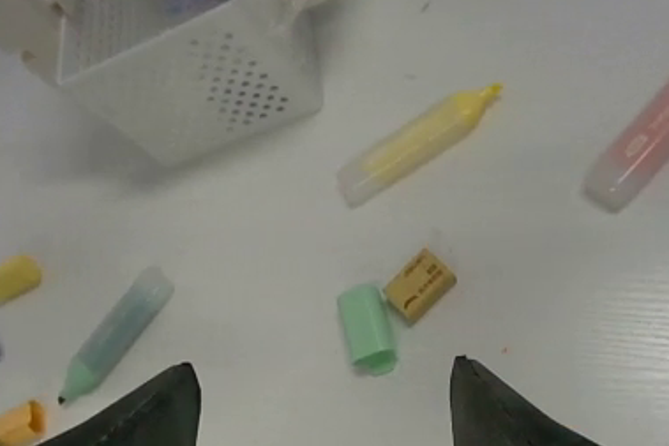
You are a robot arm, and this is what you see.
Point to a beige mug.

beige mug not found

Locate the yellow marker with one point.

(419, 143)

